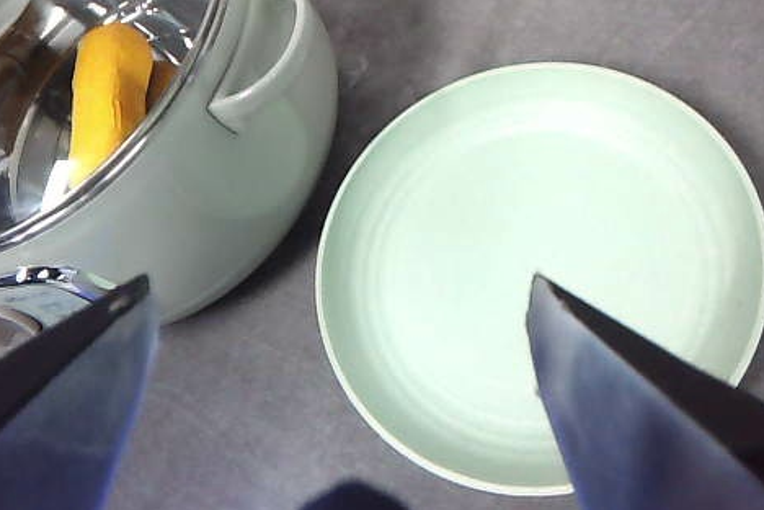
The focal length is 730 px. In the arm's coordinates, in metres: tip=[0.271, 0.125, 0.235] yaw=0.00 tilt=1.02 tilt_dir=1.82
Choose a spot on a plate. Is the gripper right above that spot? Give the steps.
Plate: pixel (575, 174)
Spot straight below the gripper: (528, 491)
Offset right in the image ≈ 0.041 m
Offset up in the image ≈ 0.140 m
Image right, in the arm's axes = (cos(yaw), sin(yaw)) = (cos(0.00), sin(0.00)) = (1.000, 0.000)
Image up, in the arm's axes = (-sin(yaw), cos(yaw)) = (0.000, 1.000)
Move = offset right · image right + offset up · image up = 0.041 · (1.000, 0.000) + 0.140 · (0.000, 1.000) = (0.041, 0.140) m
Target = tip + move = (0.271, 0.125) + (0.041, 0.140) = (0.312, 0.265) m
Distance to move = √(0.041² + 0.140²) = 0.146 m
Lined up (within 0.02 m)? 0.146 ≥ 0.02, so no
